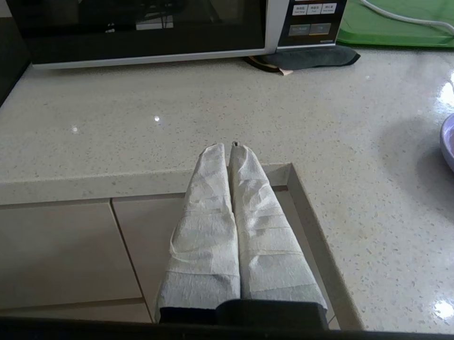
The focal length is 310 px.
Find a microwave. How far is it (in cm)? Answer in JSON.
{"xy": [82, 33], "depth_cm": 42.3}
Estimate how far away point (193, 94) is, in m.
0.433
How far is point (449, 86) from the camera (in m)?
0.423
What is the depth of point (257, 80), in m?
0.452
